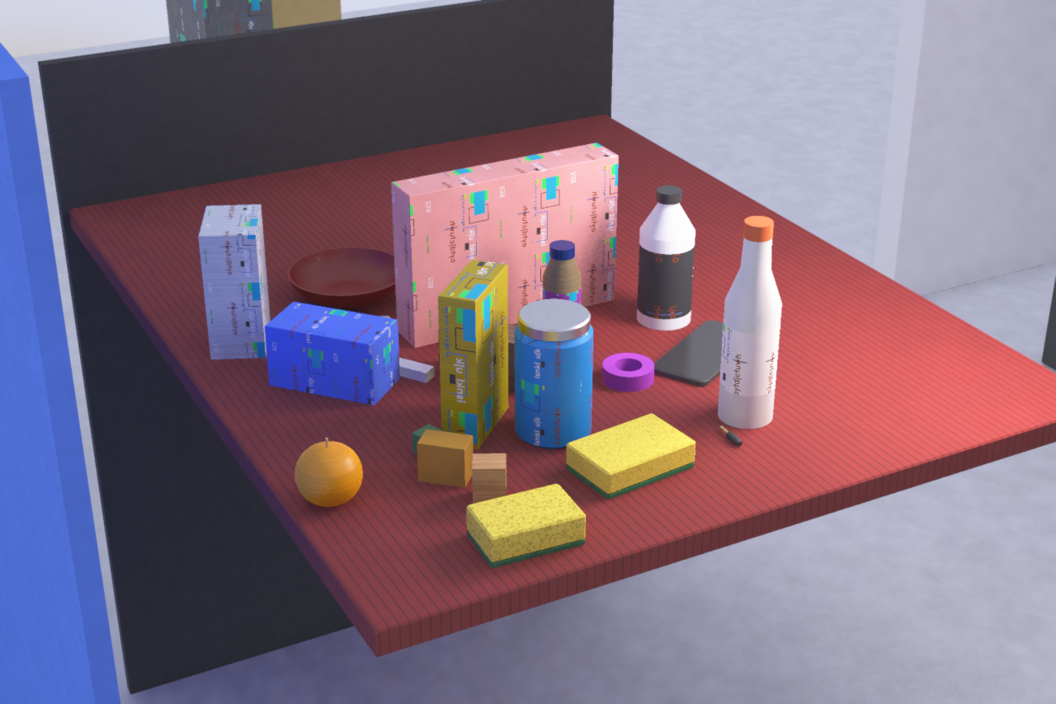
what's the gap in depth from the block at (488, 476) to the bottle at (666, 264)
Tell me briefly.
Roughly 0.33 metres farther from the camera.

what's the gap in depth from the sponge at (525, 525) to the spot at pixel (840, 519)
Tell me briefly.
Roughly 1.66 metres farther from the camera.

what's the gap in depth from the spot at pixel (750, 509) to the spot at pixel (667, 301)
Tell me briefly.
Roughly 0.34 metres farther from the camera.

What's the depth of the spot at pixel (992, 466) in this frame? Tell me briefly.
Estimated at 3.36 metres.

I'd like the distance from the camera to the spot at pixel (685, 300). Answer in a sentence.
The spot at pixel (685, 300) sits about 1.96 metres away.

